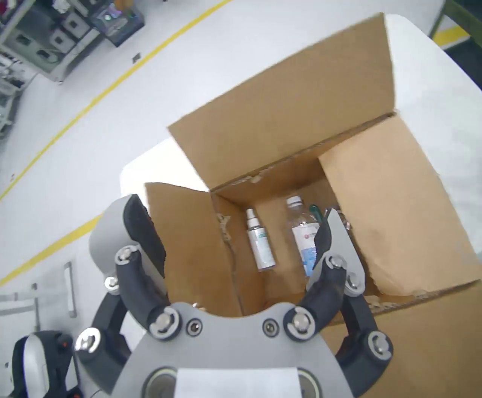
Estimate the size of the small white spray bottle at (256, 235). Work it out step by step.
Actual span ≈ 14.0 cm
Edge pixels: (248, 208), (267, 268)
Apparent span = √((267 - 248)² + (268 - 208)²) = 63 px
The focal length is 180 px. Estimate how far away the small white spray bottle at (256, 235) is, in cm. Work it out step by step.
Distance from the camera = focal length × actual span / apparent span = 180 × 14.0 / 63 = 40.0 cm
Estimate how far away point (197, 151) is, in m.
0.284
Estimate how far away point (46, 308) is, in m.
1.612
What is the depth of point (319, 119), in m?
0.252
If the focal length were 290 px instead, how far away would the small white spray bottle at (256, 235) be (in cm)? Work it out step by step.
Distance from the camera = focal length × actual span / apparent span = 290 × 14.0 / 63 = 64.4 cm
